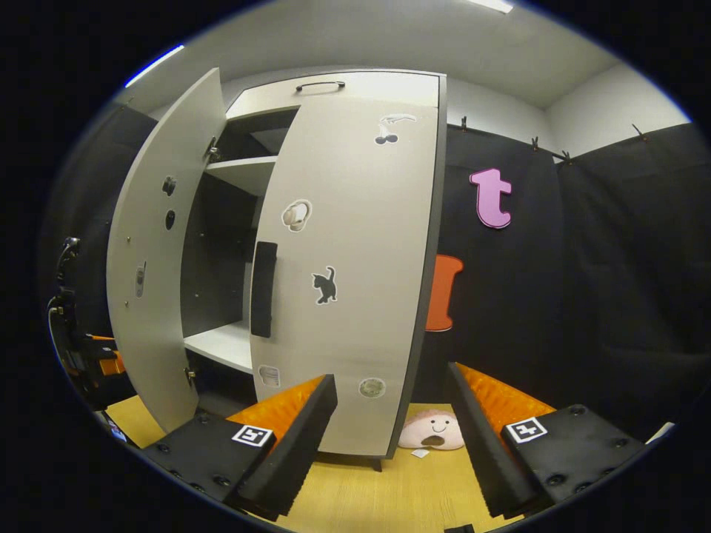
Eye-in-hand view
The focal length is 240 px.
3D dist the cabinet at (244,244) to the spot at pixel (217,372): 18.1in
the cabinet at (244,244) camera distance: 28.0in
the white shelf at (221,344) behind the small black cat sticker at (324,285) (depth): 5.7in
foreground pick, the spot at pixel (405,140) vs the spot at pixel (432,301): The spot at pixel (405,140)
